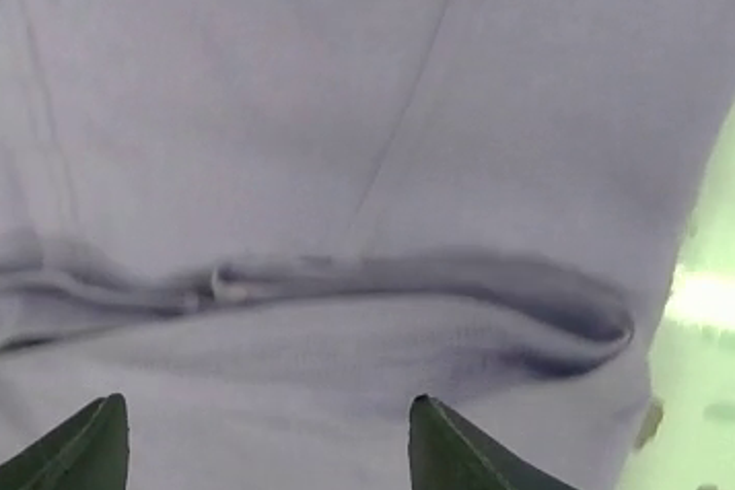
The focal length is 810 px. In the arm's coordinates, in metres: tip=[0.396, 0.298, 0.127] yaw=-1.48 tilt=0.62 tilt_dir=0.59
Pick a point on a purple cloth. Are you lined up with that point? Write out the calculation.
Purple cloth: pixel (324, 110)
Spot straight below the gripper: (385, 260)
Error right in the image ≈ -0.021 m
Error up in the image ≈ 0.045 m
Image right, in the arm's axes = (cos(yaw), sin(yaw)) = (cos(-1.48), sin(-1.48)) = (0.091, -0.996)
Image up, in the arm's axes = (-sin(yaw), cos(yaw)) = (0.996, 0.091)
Move = error right × image right + error up × image up = -0.021 × (0.091, -0.996) + 0.045 × (0.996, 0.091) = (0.043, 0.025) m
Target = tip + move = (0.396, 0.298) + (0.043, 0.025) = (0.439, 0.323) m
Length of the move = √(0.043² + 0.025²) = 0.050 m
Lined up (within 0.02 m)? 0.050 ≥ 0.02, so no
